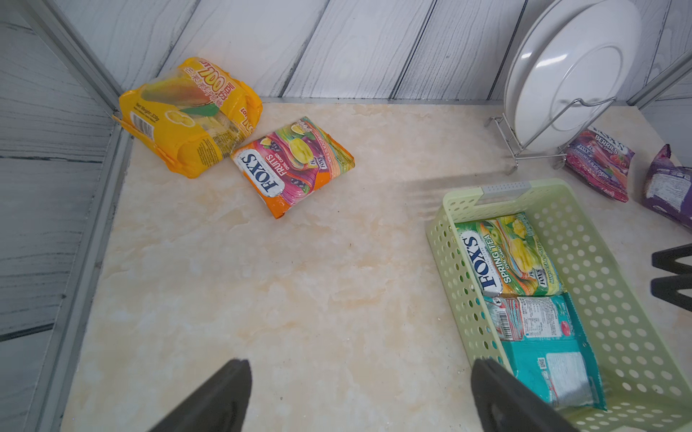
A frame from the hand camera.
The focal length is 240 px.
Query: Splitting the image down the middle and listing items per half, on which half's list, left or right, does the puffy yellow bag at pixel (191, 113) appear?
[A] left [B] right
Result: [A]
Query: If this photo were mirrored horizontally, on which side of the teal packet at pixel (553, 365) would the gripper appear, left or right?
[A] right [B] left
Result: [A]
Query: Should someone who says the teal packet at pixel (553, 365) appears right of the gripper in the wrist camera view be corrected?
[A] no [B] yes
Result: [A]
